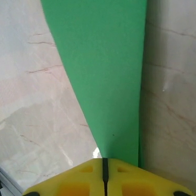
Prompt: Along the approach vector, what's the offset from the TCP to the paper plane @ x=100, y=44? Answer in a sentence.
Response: The fingertips would come level with the paper plane @ x=100, y=44 after a forward move of 0.006m.

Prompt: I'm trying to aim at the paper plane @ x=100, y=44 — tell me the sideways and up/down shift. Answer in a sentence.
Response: You point straight at the paper plane @ x=100, y=44 after moving 0.002m left and 0.055m up.

